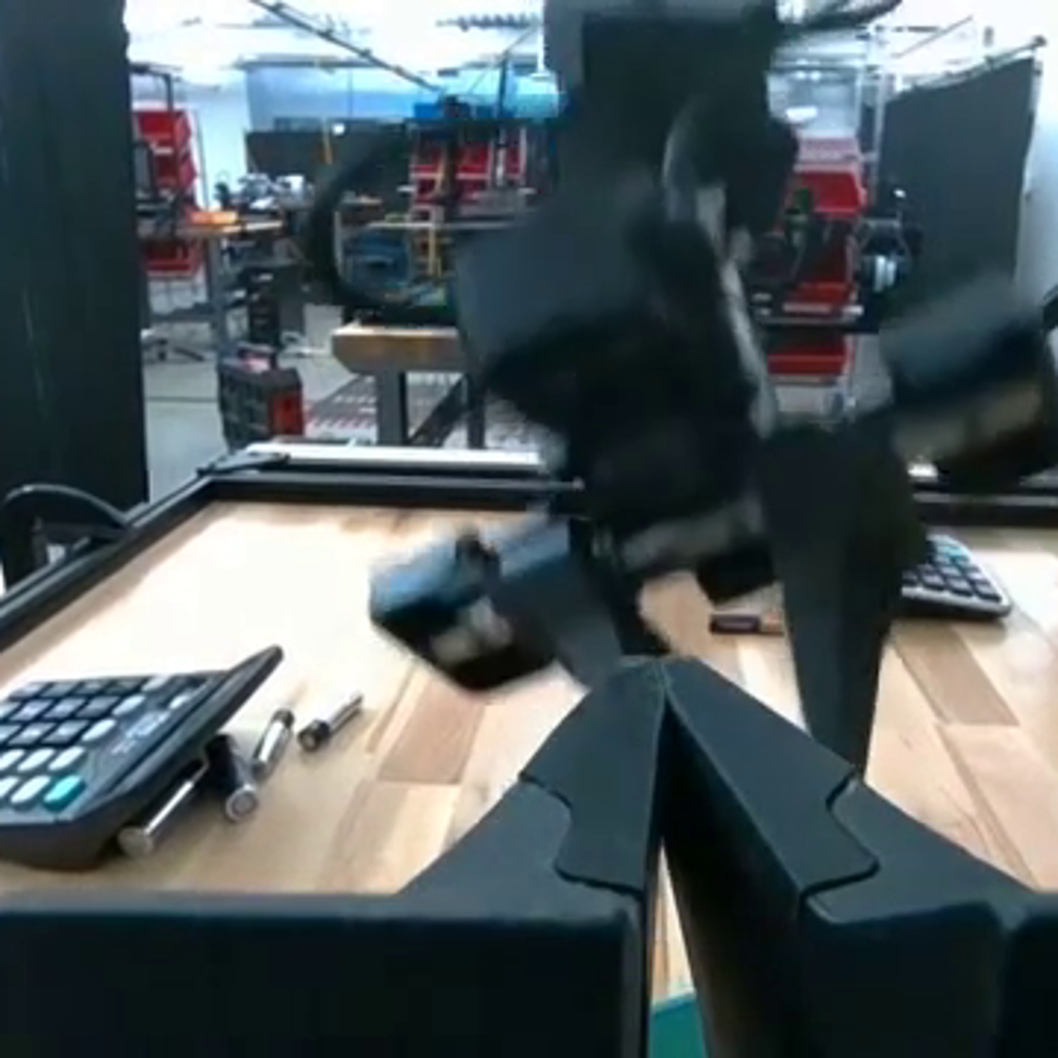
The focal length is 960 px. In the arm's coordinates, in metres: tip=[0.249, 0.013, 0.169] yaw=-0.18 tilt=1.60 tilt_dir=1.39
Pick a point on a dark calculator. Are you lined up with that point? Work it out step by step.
Dark calculator: pixel (27, 789)
Spot straight below the gripper: below the image
Error right in the image: about -0.224 m
Error up in the image: about 0.214 m
Image right, in the arm's axes = (cos(yaw), sin(yaw)) = (cos(-0.18), sin(-0.18)) = (0.984, -0.179)
Image up, in the arm's axes = (-sin(yaw), cos(yaw)) = (0.179, 0.984)
Move = error right * image right + error up * image up = -0.224 * (0.984, -0.179) + 0.214 * (0.179, 0.984) = (-0.182, 0.251) m
Target = tip + move = (0.249, 0.013) + (-0.182, 0.251) = (0.067, 0.264) m
Distance to move = sqrt((-0.182)^2 + 0.251^2) = 0.310 m
Lined up (within 0.02 m)? 0.310 >= 0.02, so no
